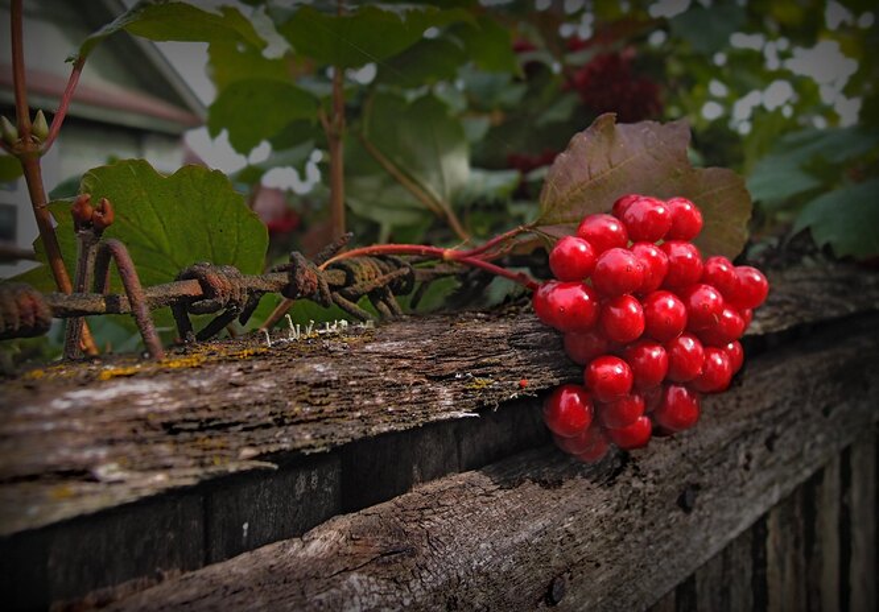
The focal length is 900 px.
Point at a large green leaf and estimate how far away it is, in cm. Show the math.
Position in the image: (166, 220)
Endpoints: (53, 215), (264, 226)
Apparent span = sqrt((264 - 53)^2 + (226 - 215)^2) = 211 px
Real span: about 4.3 cm
Distance = focal length * real span / apparent span = 900 * 4.3 / 211 = 18.3 cm
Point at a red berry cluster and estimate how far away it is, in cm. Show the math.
Position in the image: (642, 323)
Endpoints: (599, 458), (676, 199)
Apparent span = sqrt((676 - 599)^2 + (458 - 199)^2) = 270 px
Real span: about 5.8 cm
Distance = focal length * real span / apparent span = 900 * 5.8 / 270 = 19.3 cm
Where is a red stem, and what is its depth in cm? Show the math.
Position in the image: (64, 103)
Endpoints: (45, 152), (81, 57)
Apparent span = sqrt((81 - 45)^2 + (152 - 57)^2) = 102 px
Real span: about 1.9 cm
Distance = focal length * real span / apparent span = 900 * 1.9 / 102 = 16.8 cm
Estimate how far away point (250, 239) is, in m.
0.19
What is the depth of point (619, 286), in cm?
18.2
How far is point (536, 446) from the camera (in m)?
0.22
